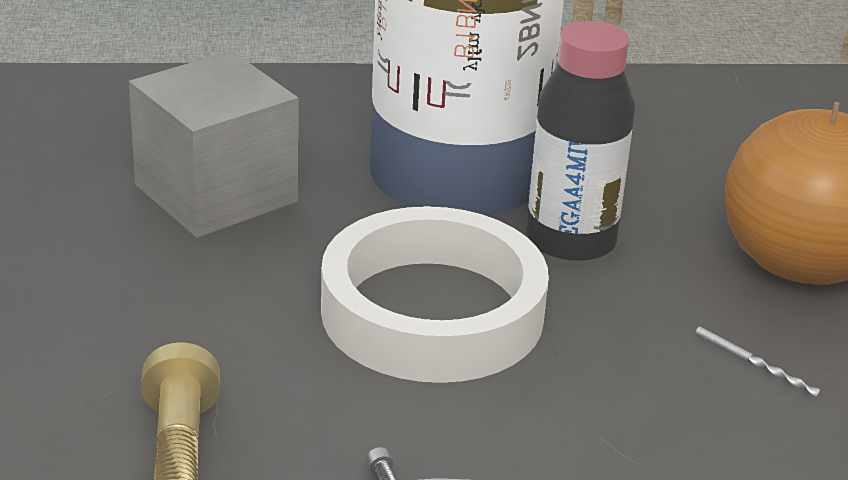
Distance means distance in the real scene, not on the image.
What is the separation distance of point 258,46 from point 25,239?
174.9 cm

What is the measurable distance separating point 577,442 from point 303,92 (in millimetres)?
307

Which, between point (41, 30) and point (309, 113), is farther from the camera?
point (41, 30)

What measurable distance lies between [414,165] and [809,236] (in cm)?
18.7

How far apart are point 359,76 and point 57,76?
164 mm

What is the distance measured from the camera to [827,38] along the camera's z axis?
2568 mm

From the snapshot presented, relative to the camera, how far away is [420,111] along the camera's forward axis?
2.408ft

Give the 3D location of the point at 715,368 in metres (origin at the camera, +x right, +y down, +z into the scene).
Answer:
(0.123, 0.054, 0.671)

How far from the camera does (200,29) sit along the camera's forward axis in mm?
2488

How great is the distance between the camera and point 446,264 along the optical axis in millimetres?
726

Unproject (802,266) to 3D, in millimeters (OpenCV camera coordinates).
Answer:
(166, 12, 696)

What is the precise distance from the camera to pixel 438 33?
0.709 metres

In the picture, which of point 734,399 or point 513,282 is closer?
point 734,399

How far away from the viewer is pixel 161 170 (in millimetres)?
742

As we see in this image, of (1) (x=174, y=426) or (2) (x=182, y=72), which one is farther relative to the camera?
(2) (x=182, y=72)

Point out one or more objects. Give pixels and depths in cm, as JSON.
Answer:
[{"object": "block", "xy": [214, 142], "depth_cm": 71.4}]

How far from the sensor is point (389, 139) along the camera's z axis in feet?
2.480

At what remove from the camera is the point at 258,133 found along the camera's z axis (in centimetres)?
72.8
